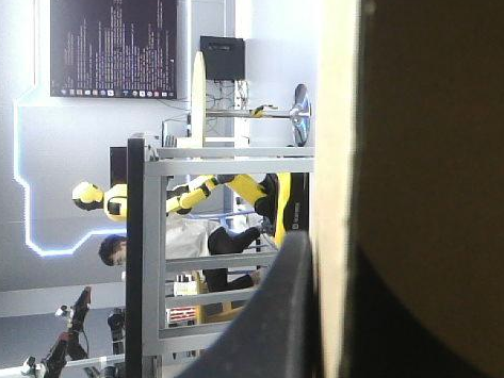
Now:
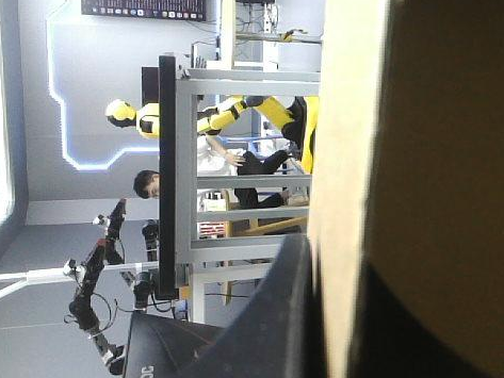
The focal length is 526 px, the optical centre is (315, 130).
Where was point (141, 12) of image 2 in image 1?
[111, 92]
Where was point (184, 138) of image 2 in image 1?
[153, 219]
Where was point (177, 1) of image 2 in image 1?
[147, 81]
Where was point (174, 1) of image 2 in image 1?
[144, 81]
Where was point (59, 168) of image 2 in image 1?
[21, 256]
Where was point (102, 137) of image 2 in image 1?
[68, 221]
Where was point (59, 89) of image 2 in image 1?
[24, 173]
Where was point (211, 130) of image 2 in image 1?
[181, 209]
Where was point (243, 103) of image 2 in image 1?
[214, 180]
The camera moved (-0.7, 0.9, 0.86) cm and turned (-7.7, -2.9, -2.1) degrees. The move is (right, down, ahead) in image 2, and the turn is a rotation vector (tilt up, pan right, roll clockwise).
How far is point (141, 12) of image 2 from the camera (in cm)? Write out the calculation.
In image 1: (111, 92)
Lens distortion: small
With the camera's turn undone = (111, 92) rotated by (7.7, 2.9, 2.1) degrees = (140, 14)
Disparity in y = 14 - 12 = 2 px, too small to triangulate
Depth ≈ 316.2 cm
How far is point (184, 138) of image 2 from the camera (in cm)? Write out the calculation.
In image 1: (153, 219)
Lens distortion: small
With the camera's turn undone = (153, 219) rotated by (7.7, 2.9, 2.1) degrees = (182, 141)
Disparity in y = 141 - 138 = 3 px, too small to triangulate
Depth ≈ 125.3 cm
